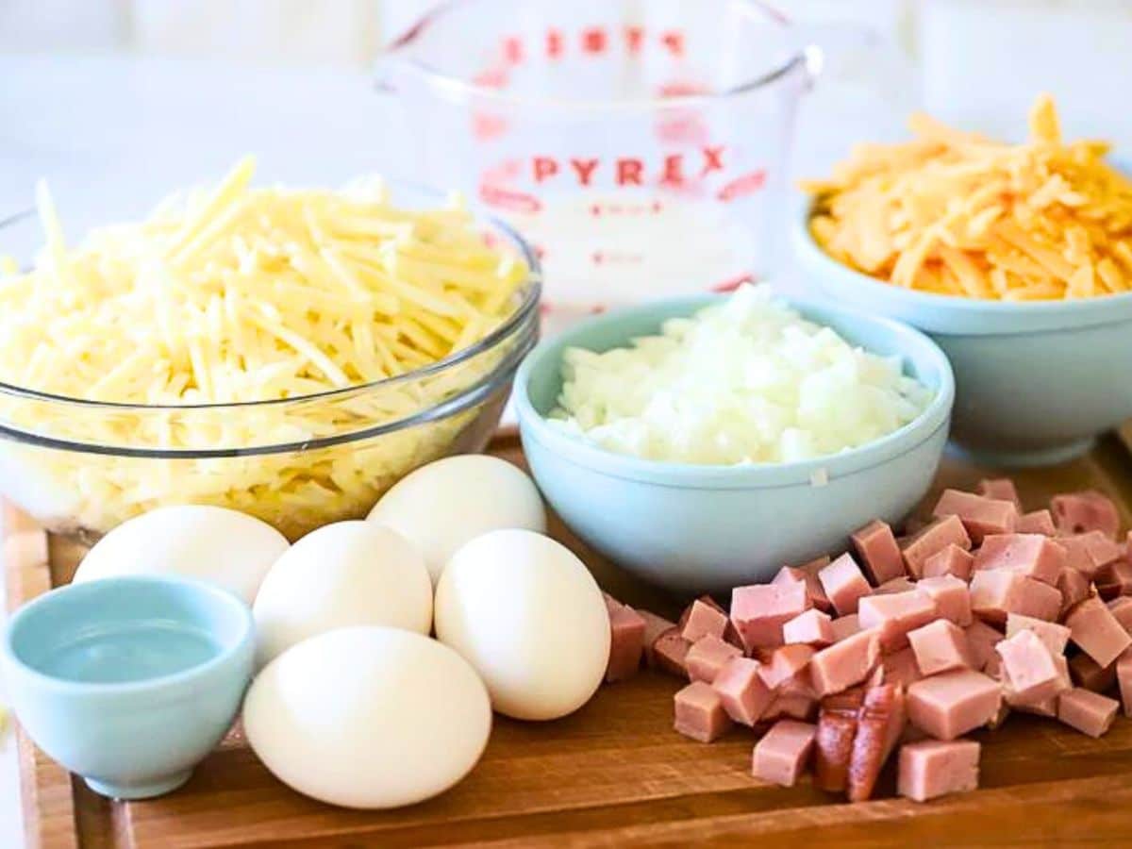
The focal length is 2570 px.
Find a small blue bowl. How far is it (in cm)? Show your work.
Pixel: (728, 499)
Edges: (534, 475), (939, 458)
Span in pixels = sqrt((939 - 534)**2 + (475 - 458)**2) = 405 px
Actual span ~ 10.6 cm
Distance from the camera = focal length * actual span / span in pixels = 2570 * 10.6 / 405 = 67.3 cm
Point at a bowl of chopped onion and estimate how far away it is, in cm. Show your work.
Pixel: (732, 432)
Edges: (525, 446), (946, 419)
Span in pixels = sqrt((946 - 525)**2 + (446 - 419)**2) = 422 px
Actual span ~ 11.2 cm
Distance from the camera = focal length * actual span / span in pixels = 2570 * 11.2 / 422 = 68.2 cm
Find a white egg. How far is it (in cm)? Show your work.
Pixel: (368, 717)
Edges: (243, 714), (491, 719)
Span in pixels = sqrt((491 - 243)**2 + (719 - 714)**2) = 248 px
Actual span ~ 5.8 cm
Distance from the camera = focal length * actual span / span in pixels = 2570 * 5.8 / 248 = 60.1 cm
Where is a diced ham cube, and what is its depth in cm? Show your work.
Pixel: (875, 737)
Edges: (855, 800), (890, 684)
Span in pixels = sqrt((890 - 855)**2 + (800 - 684)**2) = 121 px
Actual span ~ 2.9 cm
Distance from the camera = focal length * actual span / span in pixels = 2570 * 2.9 / 121 = 61.6 cm
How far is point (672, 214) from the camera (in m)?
0.853
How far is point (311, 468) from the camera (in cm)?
70.5
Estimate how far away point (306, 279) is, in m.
0.714
